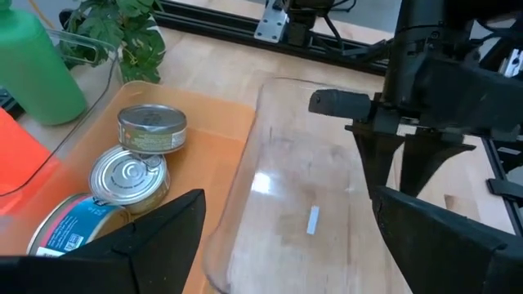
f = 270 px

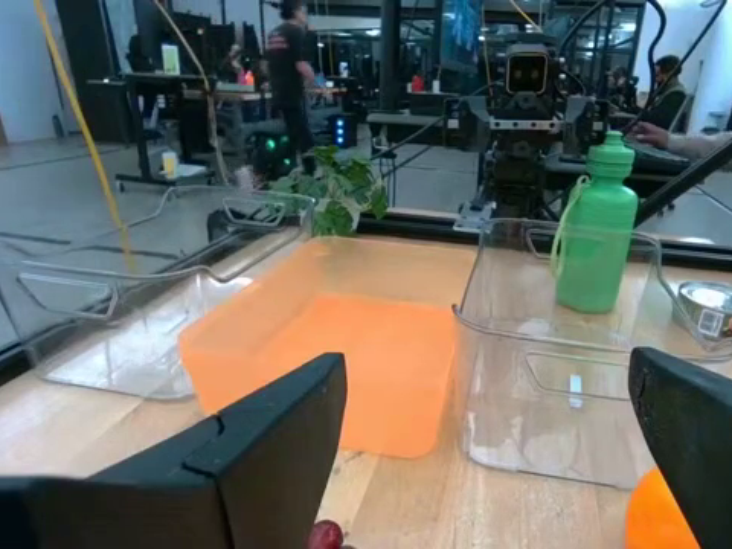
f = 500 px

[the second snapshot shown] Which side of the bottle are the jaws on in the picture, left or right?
Left.
